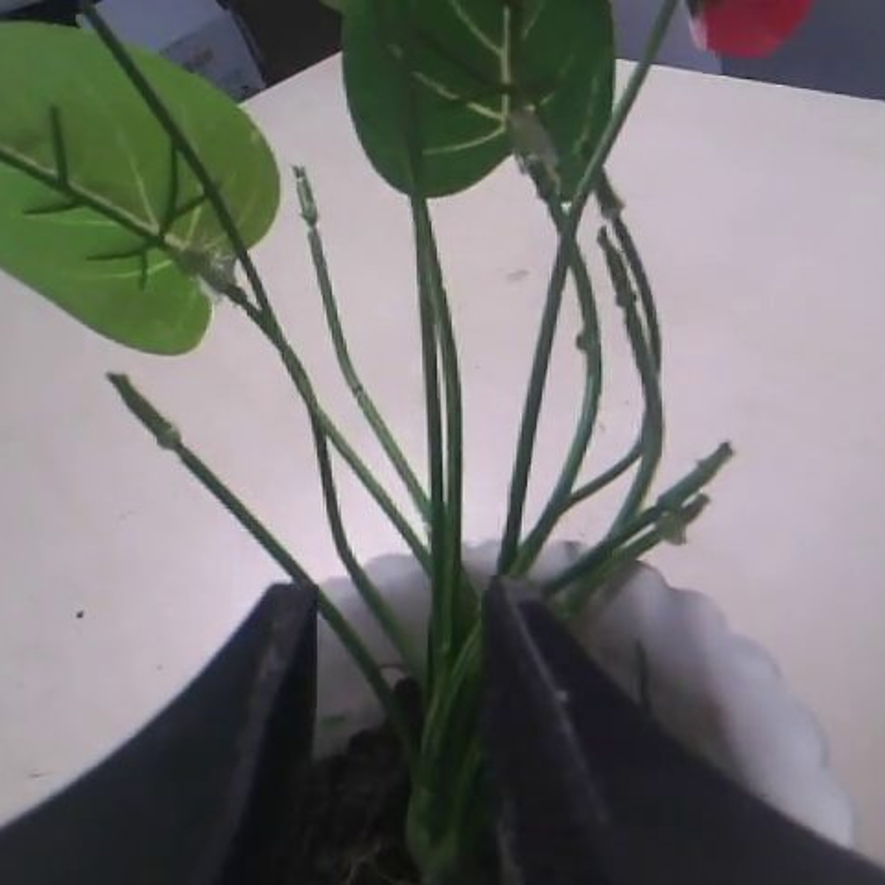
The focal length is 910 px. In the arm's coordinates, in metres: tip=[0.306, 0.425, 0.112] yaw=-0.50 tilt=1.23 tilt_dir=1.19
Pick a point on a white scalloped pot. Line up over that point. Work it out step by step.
White scalloped pot: pixel (740, 708)
Where the gripper would land: below the picture
Error right in the picture: about 0.043 m
Error up in the picture: about 0.012 m
Picture right, in the arm's axes = (cos(yaw), sin(yaw)) = (cos(-0.50), sin(-0.50)) = (0.878, -0.479)
Picture up, in the arm's axes = (-sin(yaw), cos(yaw)) = (0.479, 0.878)
Move = error right * picture right + error up * picture up = 0.043 * (0.878, -0.479) + 0.012 * (0.479, 0.878) = (0.044, -0.010) m
Goal = tip + move = (0.306, 0.425) + (0.044, -0.010) = (0.350, 0.415) m
Length of the move = sqrt(0.044^2 + (-0.010)^2) = 0.045 m
Lined up before moving (within 0.02 m)? 0.045 >= 0.02, so no
